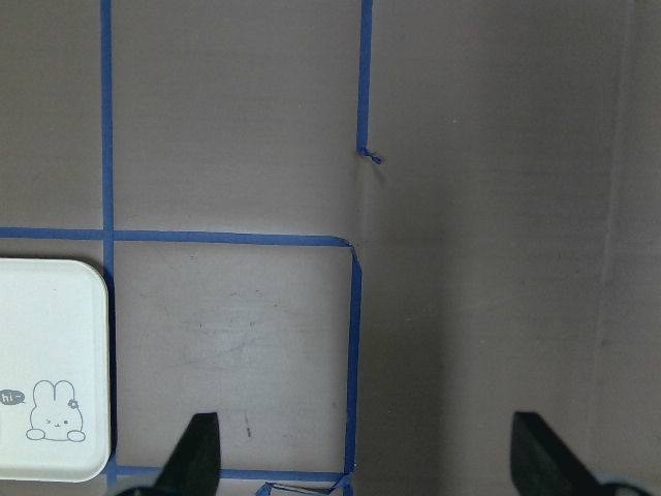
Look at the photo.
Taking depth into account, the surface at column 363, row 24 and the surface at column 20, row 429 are 519 millimeters apart.
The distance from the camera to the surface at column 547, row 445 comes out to 124 millimeters.
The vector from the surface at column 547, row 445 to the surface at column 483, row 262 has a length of 354 millimeters.
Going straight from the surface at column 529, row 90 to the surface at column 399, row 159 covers 137 millimeters.
